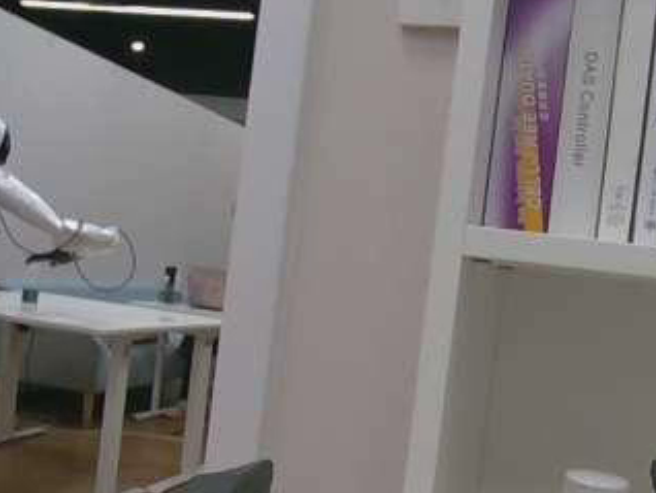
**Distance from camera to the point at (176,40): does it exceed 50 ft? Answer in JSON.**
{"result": false}

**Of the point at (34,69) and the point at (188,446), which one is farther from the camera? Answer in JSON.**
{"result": "point at (34,69)"}

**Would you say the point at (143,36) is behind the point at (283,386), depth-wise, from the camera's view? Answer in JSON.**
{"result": true}

